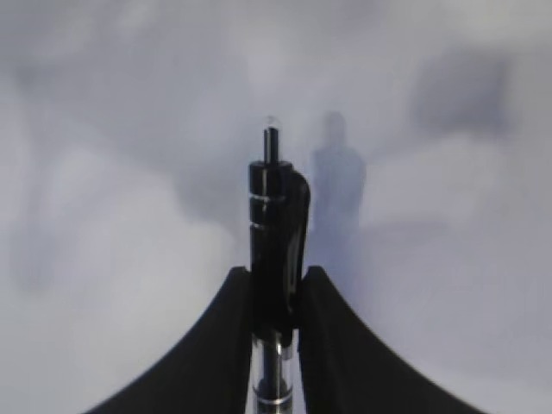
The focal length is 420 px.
> Depth estimate for the white desk at (104, 216), please. No need to be exact.
14 centimeters
> Depth estimate for the black pen at (274, 216), please. No need to be exact.
10 centimeters
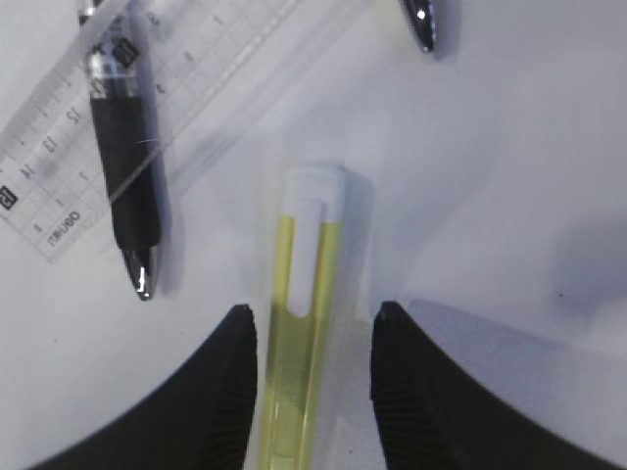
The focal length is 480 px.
> Depth estimate for the translucent yellow pen at (298, 343), please. No need to be exact.
12 centimeters
> Depth estimate for the point at (444, 34), please. No need to be exact.
11 centimeters
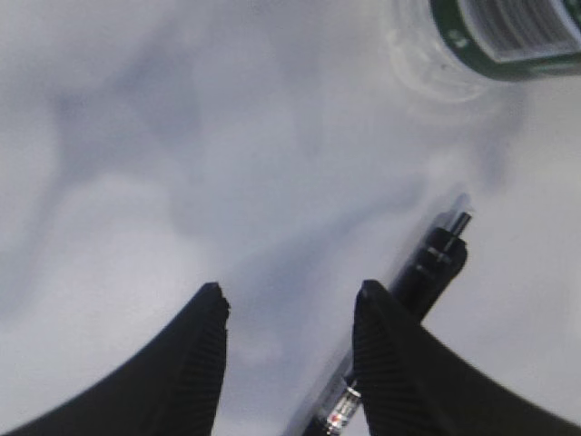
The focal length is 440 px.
> Depth estimate for the pen at (413, 301), please. No need to be exact.
16 centimeters
> Depth estimate for the point at (219, 208), please. No need to be exact.
15 centimeters
